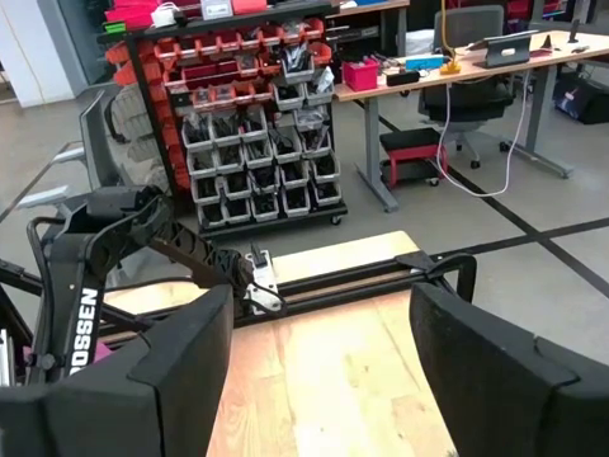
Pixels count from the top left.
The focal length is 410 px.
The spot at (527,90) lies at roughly 3.26m from the camera.
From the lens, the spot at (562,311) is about 1.79m away.
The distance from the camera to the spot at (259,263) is 0.84m.
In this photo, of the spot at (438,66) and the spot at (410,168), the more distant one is the spot at (410,168).
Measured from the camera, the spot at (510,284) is 1.97m away.
